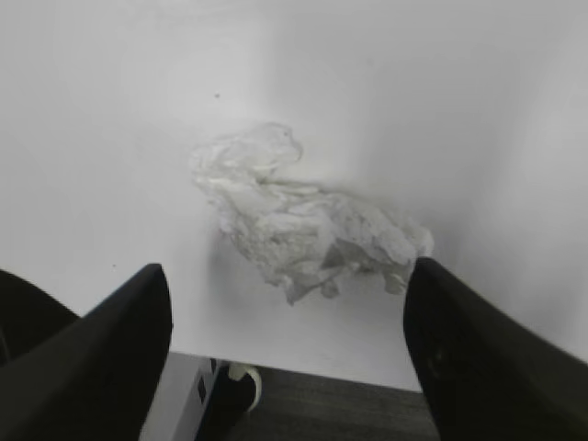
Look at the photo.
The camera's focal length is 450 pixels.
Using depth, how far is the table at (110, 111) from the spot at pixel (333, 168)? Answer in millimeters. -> 79
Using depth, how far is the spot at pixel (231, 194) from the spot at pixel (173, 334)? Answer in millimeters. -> 69
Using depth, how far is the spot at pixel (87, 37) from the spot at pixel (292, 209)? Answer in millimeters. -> 87
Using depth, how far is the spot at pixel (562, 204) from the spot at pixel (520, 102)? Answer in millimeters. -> 42
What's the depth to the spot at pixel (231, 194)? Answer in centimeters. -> 15.9
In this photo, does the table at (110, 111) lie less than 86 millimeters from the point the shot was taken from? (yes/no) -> No.
